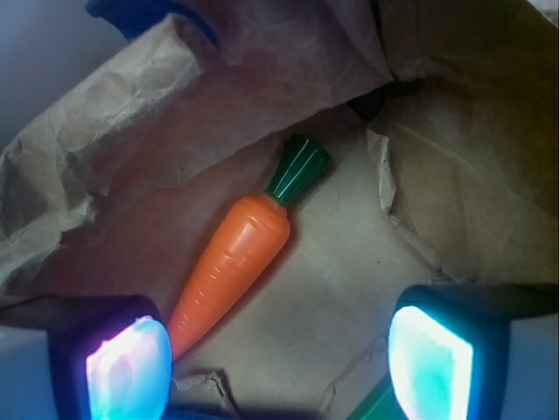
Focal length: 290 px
Report the point-to-point distance between the glossy orange toy carrot seen at (234, 262) and the brown paper bag seen at (420, 175). Roughly is fine.
=> 90mm
Estimate the distance from the camera to the brown paper bag seen at (420, 175). Roughly is fine.
=> 125mm
What's the distance to the glossy orange toy carrot seen at (234, 262) from the camera position? Roughly is fine.
=> 127mm
Say which is nearer to the lens: point (198, 290) or point (51, 227).
=> point (51, 227)
